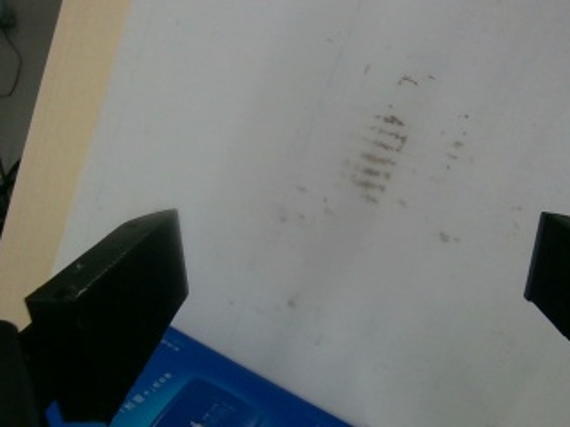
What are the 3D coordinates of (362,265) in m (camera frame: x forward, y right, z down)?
(0.325, 0.067, 0.045)

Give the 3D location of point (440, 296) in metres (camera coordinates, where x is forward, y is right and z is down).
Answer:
(0.308, 0.129, 0.068)

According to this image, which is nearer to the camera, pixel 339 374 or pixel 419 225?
pixel 419 225

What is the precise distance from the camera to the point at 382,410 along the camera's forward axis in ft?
1.089

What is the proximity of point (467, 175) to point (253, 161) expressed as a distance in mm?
180

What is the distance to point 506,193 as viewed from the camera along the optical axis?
0.941ft

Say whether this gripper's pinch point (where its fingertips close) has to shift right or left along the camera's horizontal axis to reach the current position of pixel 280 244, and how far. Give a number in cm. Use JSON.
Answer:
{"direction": "left", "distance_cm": 2.3}

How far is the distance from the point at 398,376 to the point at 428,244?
0.388ft

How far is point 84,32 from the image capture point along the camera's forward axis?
0.393 metres

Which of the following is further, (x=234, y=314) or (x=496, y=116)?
(x=234, y=314)

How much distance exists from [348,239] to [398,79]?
13.7 centimetres

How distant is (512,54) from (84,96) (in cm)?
38.9

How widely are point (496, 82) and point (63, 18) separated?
41.3 cm

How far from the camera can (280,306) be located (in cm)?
35.0

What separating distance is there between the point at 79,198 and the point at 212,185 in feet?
0.483

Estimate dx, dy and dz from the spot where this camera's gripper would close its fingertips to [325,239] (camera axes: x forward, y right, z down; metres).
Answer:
(0.221, 0.016, 0.016)

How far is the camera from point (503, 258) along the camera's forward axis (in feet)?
0.958

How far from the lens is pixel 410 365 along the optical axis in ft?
1.053

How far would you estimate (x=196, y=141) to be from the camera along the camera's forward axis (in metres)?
0.359

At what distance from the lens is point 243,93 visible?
1.123ft

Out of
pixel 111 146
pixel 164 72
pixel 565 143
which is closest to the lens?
pixel 565 143

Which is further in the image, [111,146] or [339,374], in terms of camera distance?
[111,146]

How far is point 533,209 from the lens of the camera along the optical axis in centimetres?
28.2

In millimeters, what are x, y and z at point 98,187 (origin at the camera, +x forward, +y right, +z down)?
(395, -183, -25)

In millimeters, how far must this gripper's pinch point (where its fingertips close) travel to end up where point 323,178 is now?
220

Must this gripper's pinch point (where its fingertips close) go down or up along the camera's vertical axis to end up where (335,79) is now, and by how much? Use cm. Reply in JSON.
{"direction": "up", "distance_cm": 11.8}

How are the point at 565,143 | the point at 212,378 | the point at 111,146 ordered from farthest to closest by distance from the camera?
the point at 111,146 > the point at 212,378 > the point at 565,143
